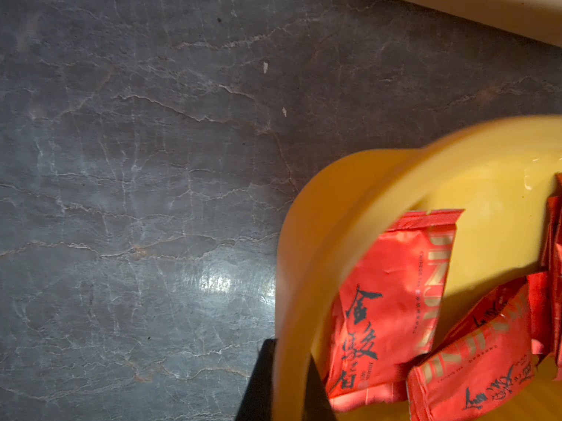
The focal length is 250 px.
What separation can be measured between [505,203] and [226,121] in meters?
0.17

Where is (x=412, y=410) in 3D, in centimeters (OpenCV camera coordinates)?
(6.5, 9.2, 12.2)

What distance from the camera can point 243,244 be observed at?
0.19 meters

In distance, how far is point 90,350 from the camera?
0.20 meters

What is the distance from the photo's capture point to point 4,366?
198 mm

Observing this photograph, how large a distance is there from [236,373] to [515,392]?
0.597ft

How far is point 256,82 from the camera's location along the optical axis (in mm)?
170

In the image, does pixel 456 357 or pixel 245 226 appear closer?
pixel 456 357

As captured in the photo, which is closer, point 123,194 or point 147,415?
point 123,194

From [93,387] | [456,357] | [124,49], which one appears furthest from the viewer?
[93,387]

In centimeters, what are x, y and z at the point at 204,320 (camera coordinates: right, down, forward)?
(-6.0, 8.1, 19.7)

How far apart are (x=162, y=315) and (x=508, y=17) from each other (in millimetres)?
303

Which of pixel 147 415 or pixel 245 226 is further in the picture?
pixel 147 415

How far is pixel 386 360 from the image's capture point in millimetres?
112

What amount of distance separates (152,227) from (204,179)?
5.1cm

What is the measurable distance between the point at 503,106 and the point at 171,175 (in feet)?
0.80

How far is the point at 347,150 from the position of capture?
0.587ft

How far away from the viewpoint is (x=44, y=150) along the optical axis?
0.17 metres

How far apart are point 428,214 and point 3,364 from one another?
313mm

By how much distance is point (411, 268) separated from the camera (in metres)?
0.11

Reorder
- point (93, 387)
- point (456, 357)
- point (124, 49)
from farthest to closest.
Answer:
point (93, 387) > point (124, 49) > point (456, 357)

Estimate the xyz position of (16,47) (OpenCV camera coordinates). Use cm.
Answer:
(-16.8, -9.7, 16.0)

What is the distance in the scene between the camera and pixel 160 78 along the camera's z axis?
0.547 feet
